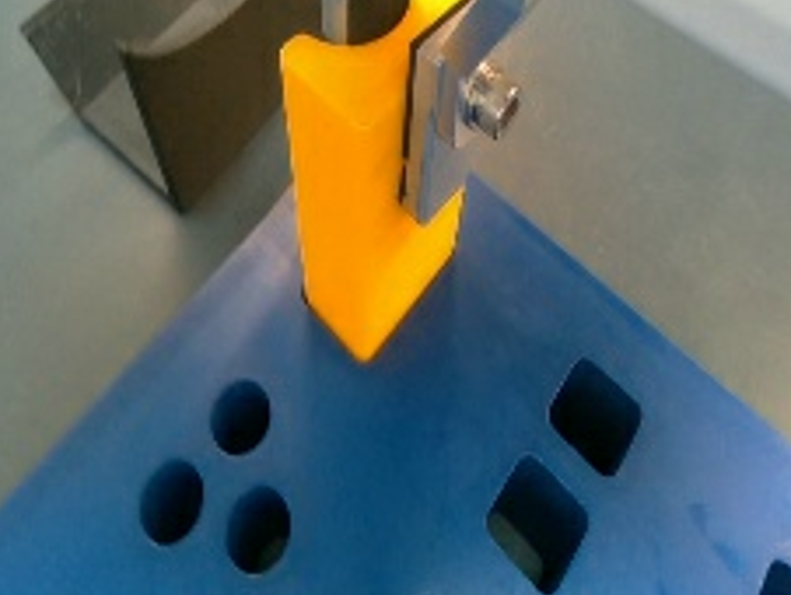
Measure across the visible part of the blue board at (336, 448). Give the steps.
Physical size ≈ 22.1 cm
Endpoints: (61, 448), (789, 448)
Size in pixels = 789 − 61 = 728 px
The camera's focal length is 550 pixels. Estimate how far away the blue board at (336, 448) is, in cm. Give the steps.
Depth = focal length × physical size ÷ size in pixels = 550 × 22.1 ÷ 728 = 16.7 cm
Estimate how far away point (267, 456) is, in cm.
16.5
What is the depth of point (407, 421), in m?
0.17
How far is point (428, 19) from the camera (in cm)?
13.3
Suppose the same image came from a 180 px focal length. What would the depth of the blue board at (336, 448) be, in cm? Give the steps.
Depth = focal length × physical size ÷ size in pixels = 180 × 22.1 ÷ 728 = 5.5 cm
